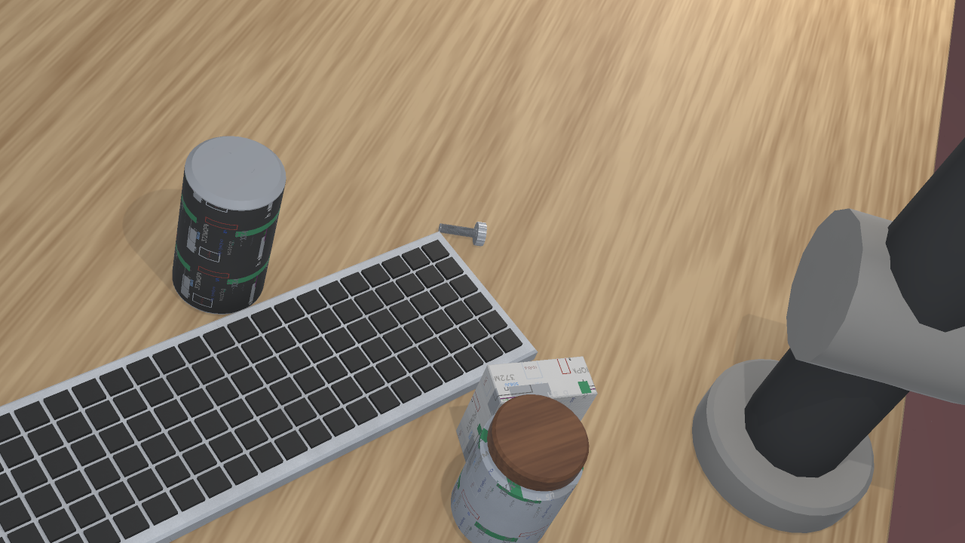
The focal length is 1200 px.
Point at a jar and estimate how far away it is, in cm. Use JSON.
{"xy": [519, 471], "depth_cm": 72.8}
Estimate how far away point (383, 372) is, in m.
0.849
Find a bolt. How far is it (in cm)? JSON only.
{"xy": [466, 231], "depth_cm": 96.2}
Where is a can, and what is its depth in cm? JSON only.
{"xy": [227, 223], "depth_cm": 78.3}
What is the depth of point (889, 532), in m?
2.043
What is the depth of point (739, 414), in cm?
88.9
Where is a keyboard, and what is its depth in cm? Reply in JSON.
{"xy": [248, 400], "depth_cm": 80.5}
